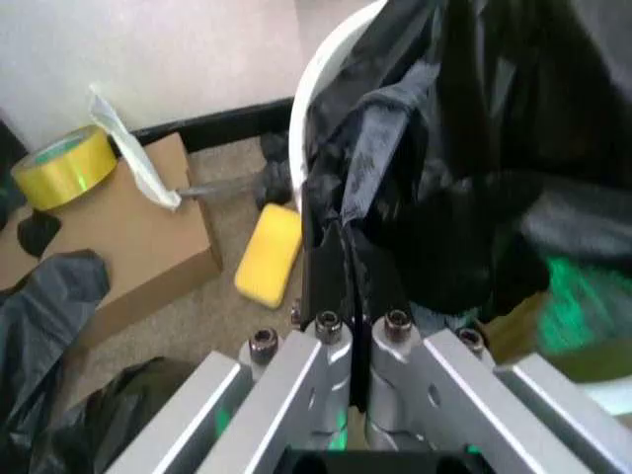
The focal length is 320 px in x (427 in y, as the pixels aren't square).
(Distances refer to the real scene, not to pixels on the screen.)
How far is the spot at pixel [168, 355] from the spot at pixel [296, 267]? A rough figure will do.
191 mm
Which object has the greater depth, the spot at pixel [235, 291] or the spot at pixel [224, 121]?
the spot at pixel [224, 121]
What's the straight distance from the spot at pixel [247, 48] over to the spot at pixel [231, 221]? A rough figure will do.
195 mm
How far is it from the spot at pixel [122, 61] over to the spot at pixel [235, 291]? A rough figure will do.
291 mm
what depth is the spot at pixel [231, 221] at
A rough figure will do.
501 mm
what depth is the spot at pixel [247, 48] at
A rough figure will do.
469 mm
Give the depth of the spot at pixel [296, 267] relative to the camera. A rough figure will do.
455 mm
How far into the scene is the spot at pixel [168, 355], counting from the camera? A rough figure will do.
418 mm
